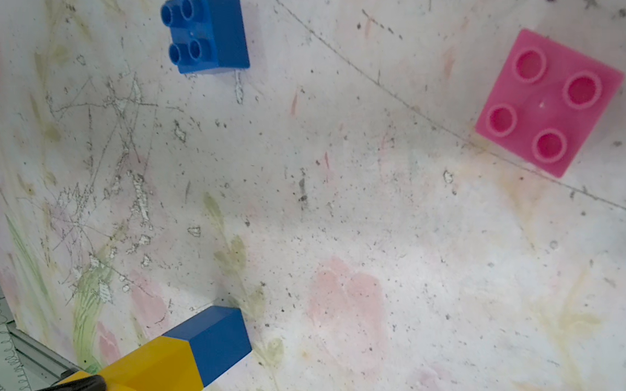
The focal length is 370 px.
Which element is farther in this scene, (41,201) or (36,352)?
(36,352)

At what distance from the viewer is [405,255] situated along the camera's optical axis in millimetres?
168

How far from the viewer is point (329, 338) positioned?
0.215 m

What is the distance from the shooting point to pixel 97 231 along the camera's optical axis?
377 mm

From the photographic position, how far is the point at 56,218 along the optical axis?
0.431 meters

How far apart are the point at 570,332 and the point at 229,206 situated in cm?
19.7

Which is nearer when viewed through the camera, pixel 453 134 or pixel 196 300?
pixel 453 134

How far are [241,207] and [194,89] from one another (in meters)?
0.069

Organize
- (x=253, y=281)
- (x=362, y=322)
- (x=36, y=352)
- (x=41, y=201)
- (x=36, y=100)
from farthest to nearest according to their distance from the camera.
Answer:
1. (x=36, y=352)
2. (x=41, y=201)
3. (x=36, y=100)
4. (x=253, y=281)
5. (x=362, y=322)

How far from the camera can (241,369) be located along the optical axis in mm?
284

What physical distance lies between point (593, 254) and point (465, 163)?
0.057m

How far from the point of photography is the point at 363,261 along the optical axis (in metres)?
0.186

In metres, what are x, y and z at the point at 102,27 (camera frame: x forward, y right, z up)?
(0.285, -0.134, 0.102)

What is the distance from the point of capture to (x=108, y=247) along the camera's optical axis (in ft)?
1.217

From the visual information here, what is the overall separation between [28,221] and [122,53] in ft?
0.993

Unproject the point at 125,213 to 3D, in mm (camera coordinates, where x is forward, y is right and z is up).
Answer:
(333, -146, -16)

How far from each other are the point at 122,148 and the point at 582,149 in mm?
301

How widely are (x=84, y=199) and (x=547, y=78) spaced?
0.386 m

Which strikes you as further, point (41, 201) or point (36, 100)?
point (41, 201)

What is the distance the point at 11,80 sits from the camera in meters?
0.405

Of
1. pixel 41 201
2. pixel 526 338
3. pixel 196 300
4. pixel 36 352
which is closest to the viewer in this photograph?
pixel 526 338

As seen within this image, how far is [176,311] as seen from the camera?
12.75 inches

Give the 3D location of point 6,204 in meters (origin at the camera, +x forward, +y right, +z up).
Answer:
(0.517, -0.351, -0.014)
